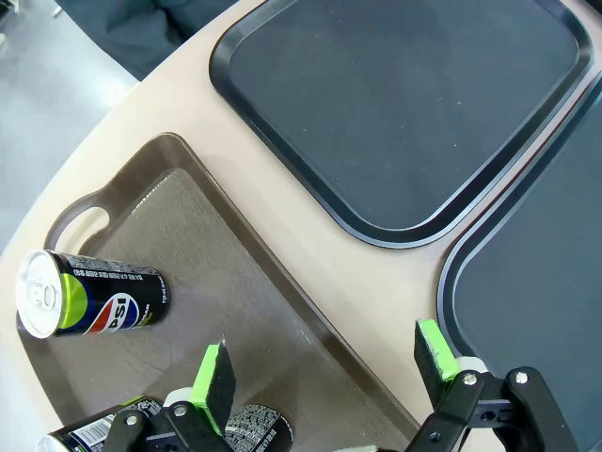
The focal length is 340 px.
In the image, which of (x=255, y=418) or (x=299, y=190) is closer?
(x=255, y=418)

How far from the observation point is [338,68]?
25.9 cm

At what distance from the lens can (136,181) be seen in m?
0.270

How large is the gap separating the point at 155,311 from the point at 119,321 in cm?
4.1

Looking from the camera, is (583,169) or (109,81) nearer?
(583,169)

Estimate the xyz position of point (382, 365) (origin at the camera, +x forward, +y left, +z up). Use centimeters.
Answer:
(23.0, -5.4, -8.8)

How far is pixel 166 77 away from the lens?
28.6 cm

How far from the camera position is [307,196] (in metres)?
0.252

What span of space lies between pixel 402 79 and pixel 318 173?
0.352 feet

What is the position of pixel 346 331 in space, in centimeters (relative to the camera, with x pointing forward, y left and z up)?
(23.7, -2.8, -6.3)

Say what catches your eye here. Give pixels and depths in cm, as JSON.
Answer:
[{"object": "grey patterned can", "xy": [259, 427], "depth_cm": 20.6}, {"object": "Pepsi can", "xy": [89, 300], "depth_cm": 16.7}, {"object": "brown tray", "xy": [188, 217], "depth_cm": 26.4}]

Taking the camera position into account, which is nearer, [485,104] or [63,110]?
[485,104]

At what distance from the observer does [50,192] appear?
11.67 inches

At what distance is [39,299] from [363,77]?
280mm

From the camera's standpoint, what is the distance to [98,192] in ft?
0.856

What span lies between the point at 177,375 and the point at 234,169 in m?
0.175

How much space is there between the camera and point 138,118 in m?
0.286

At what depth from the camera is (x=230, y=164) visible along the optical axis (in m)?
0.265
